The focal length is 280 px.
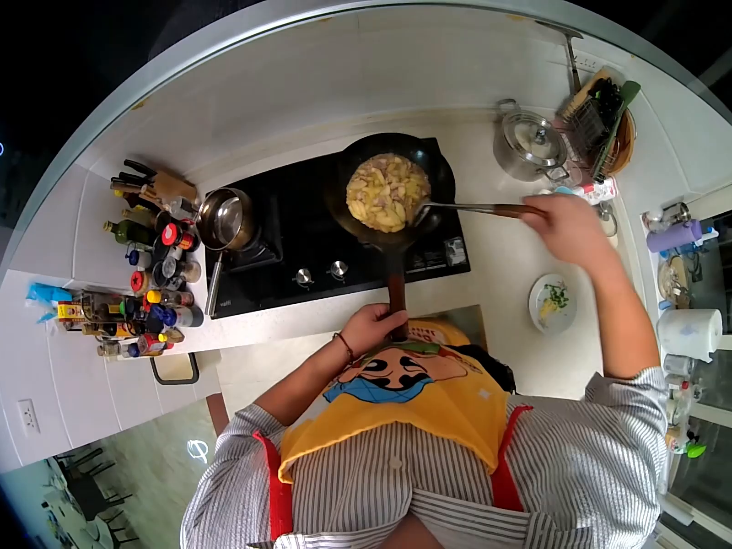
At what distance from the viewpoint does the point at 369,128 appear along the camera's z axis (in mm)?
776

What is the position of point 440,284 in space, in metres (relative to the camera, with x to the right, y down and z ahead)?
(0.199, 0.026, 0.739)

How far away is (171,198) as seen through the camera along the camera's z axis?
72.0 cm

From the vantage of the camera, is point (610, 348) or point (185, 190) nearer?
point (610, 348)

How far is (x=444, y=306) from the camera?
72.7cm

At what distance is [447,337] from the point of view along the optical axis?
58.8 cm

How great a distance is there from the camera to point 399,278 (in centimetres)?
53.8

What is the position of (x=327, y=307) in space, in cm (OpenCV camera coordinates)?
(-10.3, 8.7, 75.0)

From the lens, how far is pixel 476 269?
2.409ft

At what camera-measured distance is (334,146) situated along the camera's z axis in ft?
2.646

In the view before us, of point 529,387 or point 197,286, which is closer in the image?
point 529,387

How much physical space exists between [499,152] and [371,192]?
442 mm

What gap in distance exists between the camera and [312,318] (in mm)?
758

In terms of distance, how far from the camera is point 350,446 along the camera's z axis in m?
0.194

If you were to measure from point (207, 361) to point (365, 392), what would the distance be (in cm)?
93.3

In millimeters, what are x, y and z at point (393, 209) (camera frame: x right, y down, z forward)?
(64, -158, 675)

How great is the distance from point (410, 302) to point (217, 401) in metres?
1.721

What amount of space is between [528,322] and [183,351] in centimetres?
109.1

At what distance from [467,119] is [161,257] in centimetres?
106.7

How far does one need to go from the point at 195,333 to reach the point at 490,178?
1082mm

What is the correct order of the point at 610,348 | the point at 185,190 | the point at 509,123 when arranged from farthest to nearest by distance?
the point at 185,190
the point at 509,123
the point at 610,348

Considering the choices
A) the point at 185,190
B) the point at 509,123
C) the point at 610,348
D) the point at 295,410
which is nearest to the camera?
the point at 610,348
